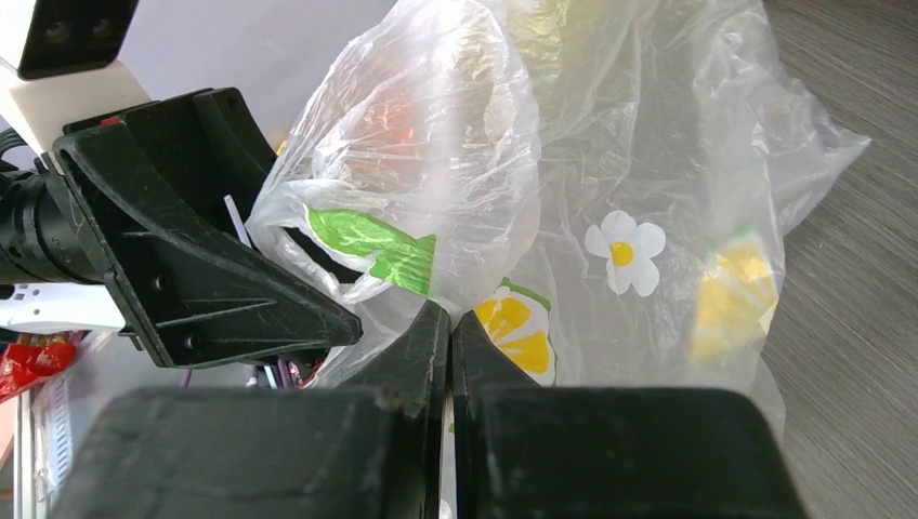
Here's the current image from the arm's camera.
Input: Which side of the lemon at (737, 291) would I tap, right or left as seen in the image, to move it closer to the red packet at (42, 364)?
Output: right
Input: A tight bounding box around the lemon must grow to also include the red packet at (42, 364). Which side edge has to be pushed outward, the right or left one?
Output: left
